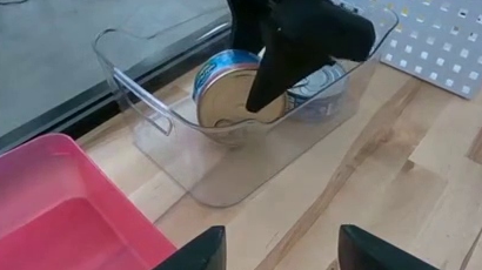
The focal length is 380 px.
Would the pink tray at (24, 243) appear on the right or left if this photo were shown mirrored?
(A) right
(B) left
A
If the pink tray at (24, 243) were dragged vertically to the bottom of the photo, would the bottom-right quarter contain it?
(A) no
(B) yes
A
